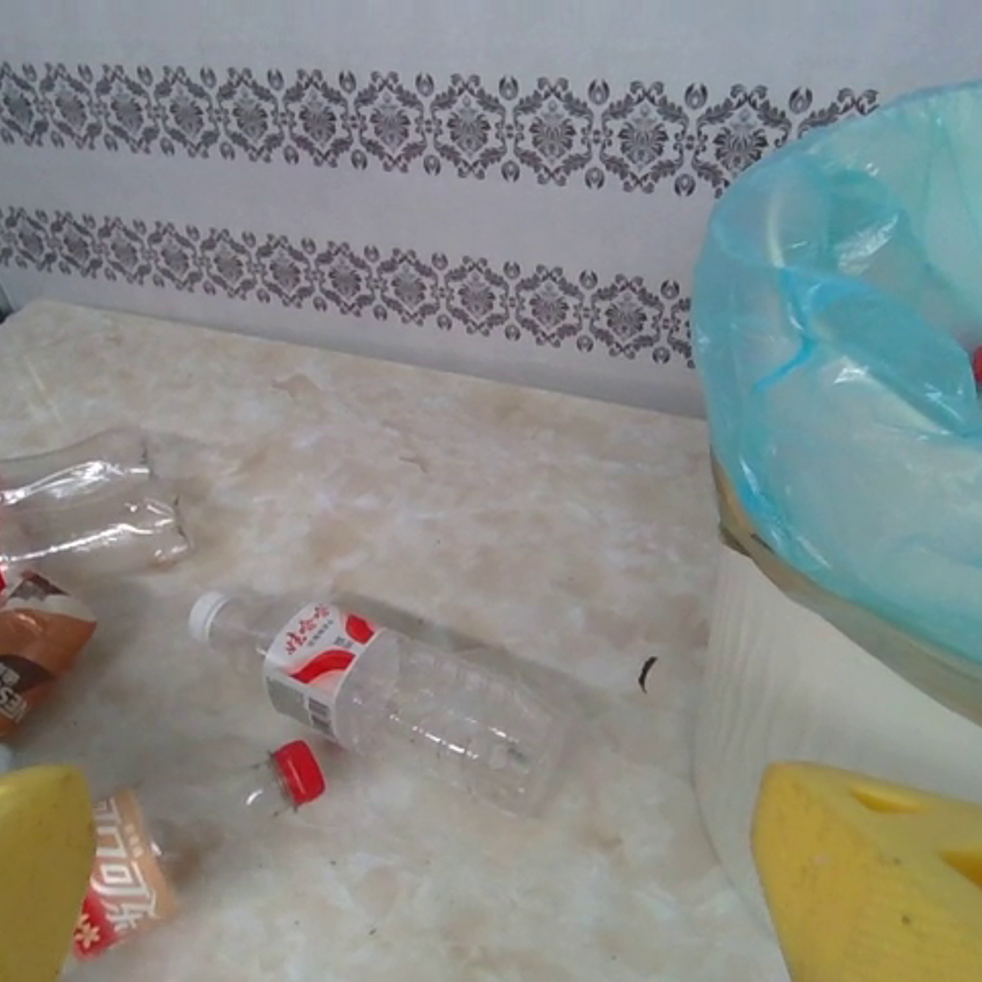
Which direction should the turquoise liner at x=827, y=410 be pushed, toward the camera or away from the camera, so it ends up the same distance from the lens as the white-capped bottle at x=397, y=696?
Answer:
away from the camera
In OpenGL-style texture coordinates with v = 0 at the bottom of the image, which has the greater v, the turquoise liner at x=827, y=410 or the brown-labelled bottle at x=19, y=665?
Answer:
the turquoise liner
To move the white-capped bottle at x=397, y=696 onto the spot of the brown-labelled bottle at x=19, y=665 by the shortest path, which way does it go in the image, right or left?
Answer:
left
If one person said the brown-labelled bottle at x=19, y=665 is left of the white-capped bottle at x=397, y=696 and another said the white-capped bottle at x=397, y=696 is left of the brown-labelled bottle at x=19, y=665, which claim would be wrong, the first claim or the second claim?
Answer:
the second claim
